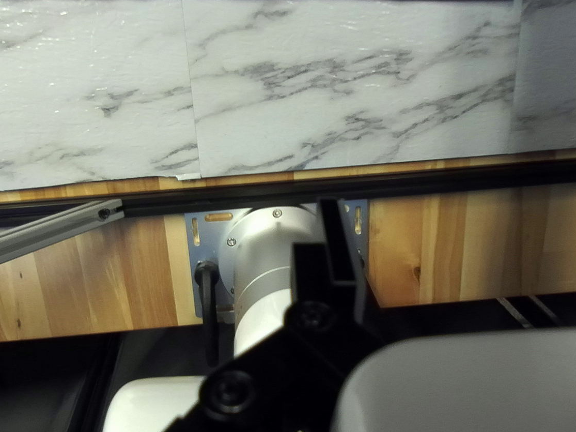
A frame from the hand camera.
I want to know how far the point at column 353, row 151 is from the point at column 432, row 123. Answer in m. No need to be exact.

The direct distance between the point at column 353, row 151 and the point at column 432, row 123 works out to 0.08 metres.

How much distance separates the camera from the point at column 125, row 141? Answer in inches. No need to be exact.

From the lens, the point at column 125, row 141 is about 20 inches away.

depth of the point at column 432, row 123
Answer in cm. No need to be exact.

Measured from the camera, the point at column 432, row 123 is 54 centimetres away.

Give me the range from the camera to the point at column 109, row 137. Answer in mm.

The estimated depth of the point at column 109, row 137 from the camera is 506 millimetres.

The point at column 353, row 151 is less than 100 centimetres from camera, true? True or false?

True

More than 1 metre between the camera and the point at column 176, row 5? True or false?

False

